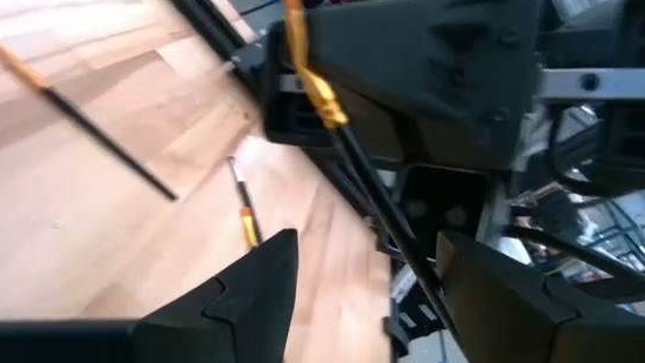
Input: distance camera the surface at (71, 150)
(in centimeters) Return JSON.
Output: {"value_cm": 29.5}
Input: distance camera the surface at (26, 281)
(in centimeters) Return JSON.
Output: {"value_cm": 22.7}
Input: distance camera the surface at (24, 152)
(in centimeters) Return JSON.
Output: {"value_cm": 26.7}
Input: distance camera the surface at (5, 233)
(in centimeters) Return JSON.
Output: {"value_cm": 23.2}
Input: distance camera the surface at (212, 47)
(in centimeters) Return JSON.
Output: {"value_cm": 55.6}
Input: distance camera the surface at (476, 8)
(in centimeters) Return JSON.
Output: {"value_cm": 11.3}
